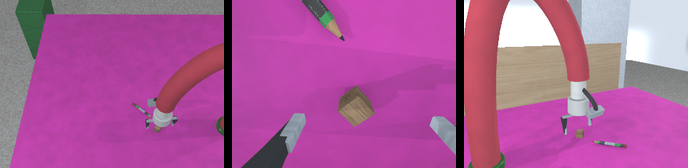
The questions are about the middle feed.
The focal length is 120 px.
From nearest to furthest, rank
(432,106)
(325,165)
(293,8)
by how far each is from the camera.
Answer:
(293,8) → (432,106) → (325,165)

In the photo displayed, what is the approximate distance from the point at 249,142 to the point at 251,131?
0.019 metres

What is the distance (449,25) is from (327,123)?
0.461 ft

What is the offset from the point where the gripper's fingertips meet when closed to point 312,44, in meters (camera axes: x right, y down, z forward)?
(-0.045, -0.060, 0.009)

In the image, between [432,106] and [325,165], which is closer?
[432,106]

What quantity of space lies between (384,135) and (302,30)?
5.38 inches

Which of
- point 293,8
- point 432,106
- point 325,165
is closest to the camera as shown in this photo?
point 293,8

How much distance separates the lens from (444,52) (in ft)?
0.323

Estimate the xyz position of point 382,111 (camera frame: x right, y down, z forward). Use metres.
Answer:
(0.040, 0.028, 0.122)

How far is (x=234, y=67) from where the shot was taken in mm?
108

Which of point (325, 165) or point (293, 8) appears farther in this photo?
point (325, 165)

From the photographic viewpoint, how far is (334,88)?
0.372 feet

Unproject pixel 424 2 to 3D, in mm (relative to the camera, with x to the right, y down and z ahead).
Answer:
(59, -60, 85)

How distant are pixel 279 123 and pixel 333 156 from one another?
7.9cm

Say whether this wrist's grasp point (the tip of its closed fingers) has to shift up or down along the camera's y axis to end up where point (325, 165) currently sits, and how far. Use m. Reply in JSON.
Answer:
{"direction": "down", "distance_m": 0.084}

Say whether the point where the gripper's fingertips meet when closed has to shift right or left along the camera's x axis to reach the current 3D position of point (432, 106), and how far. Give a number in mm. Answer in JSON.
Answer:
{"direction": "right", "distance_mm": 73}

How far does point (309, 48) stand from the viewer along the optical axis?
100 mm

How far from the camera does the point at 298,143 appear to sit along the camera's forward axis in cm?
14.3

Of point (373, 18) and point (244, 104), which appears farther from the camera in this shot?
point (244, 104)

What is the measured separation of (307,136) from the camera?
0.454ft

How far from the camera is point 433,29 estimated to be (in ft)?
0.301

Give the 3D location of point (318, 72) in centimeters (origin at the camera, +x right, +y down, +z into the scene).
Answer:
(-2.3, -1.1, 10.8)

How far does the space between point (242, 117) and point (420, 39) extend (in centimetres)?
19.4

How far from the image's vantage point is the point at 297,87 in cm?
11.4

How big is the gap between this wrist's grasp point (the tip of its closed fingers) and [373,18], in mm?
78

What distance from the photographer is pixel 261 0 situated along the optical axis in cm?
8.7

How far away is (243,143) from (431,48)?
22.9 cm
